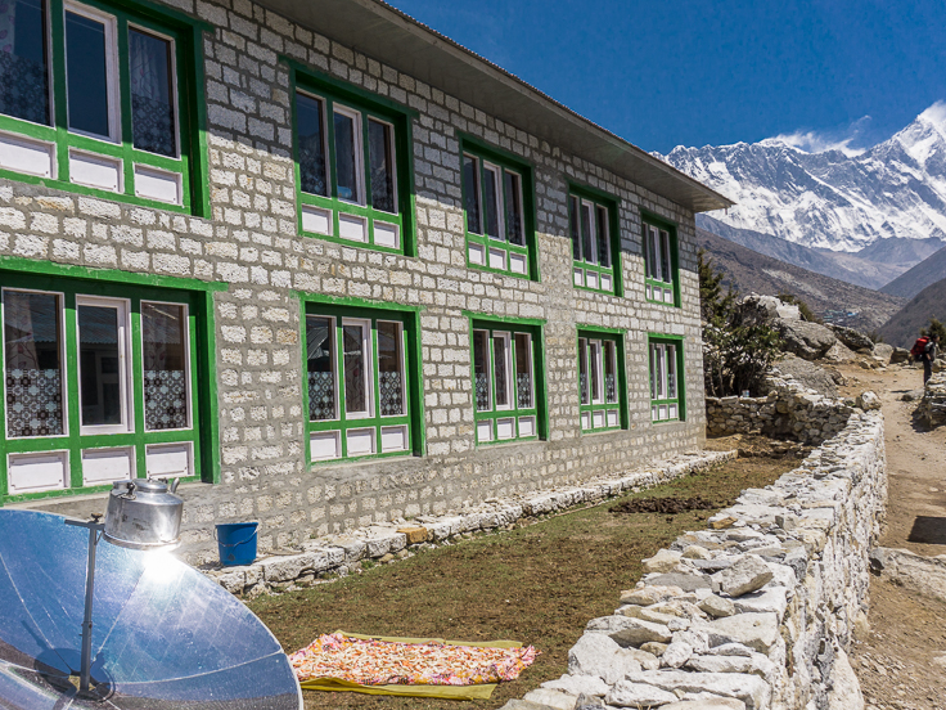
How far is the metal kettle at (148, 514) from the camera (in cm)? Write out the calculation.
Opposite edges: (105, 513), (182, 513)
Real size: about 27.7 cm
Size in pixels = 182 - 105 = 77 px
Focal length: about 780 px
Distance from the camera = focal length * real size / size in pixels = 780 * 27.7 / 77 = 280.6 cm
